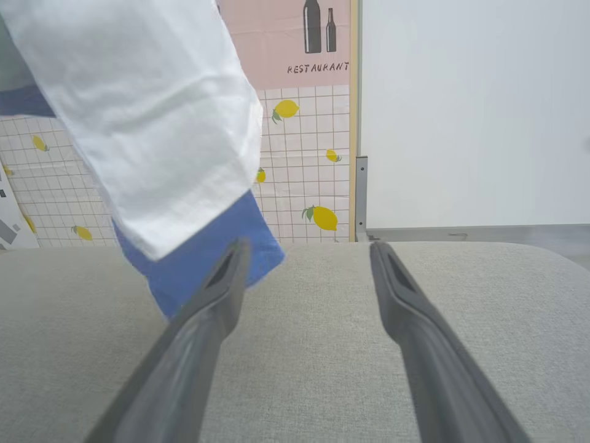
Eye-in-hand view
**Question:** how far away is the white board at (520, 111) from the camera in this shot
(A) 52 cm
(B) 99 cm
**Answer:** B

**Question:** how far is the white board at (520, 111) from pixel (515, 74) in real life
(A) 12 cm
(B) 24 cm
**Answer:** A

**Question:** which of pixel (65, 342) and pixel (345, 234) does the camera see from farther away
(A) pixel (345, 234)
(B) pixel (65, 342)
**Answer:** A

